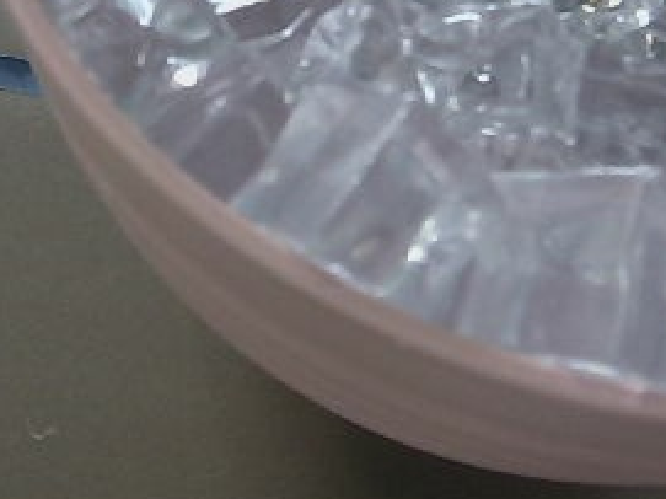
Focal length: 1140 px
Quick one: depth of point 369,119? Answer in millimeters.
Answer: 160 millimetres.
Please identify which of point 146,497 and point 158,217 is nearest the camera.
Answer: Point 158,217.
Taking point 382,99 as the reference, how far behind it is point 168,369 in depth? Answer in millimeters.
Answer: 76 millimetres.
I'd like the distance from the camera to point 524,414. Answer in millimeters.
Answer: 144 millimetres.
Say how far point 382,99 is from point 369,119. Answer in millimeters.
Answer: 4 millimetres.
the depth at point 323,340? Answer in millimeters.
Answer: 148 millimetres.
